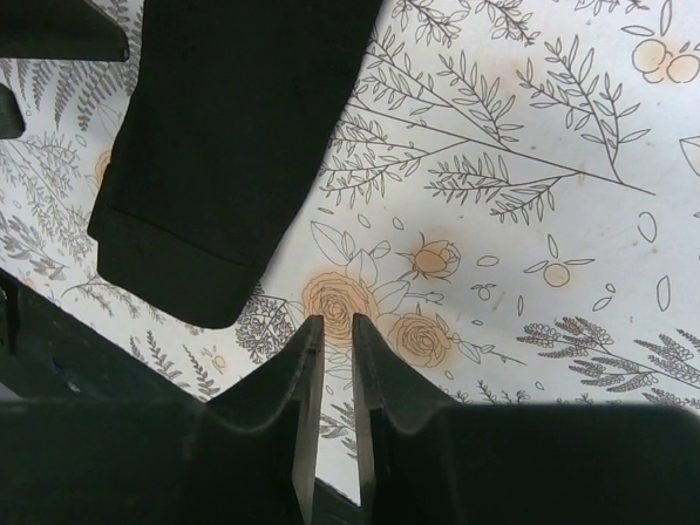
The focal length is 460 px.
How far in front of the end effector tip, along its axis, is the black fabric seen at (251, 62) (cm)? About 9.6 cm
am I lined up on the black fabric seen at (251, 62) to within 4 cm No
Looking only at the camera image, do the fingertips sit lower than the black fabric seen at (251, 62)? Yes
